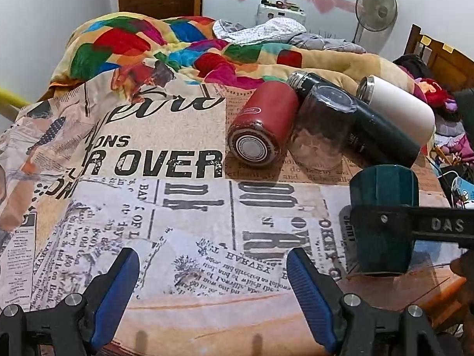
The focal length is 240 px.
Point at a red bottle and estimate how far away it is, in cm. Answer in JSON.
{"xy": [259, 132], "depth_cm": 21.4}
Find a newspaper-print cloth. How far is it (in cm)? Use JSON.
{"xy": [118, 162], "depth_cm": 26.1}
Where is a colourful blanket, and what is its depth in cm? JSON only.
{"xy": [114, 41], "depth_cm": 56.3}
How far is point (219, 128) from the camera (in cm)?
30.2
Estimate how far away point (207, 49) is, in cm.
69.5
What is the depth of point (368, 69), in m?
0.56
